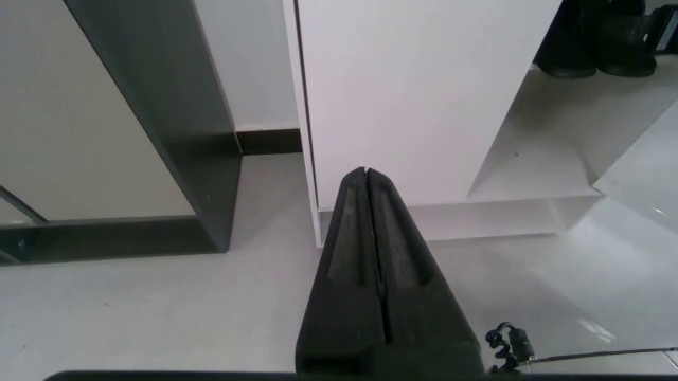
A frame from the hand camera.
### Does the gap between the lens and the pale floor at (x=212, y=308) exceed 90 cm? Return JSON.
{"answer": false}

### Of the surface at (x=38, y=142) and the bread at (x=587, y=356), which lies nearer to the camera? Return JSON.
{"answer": null}

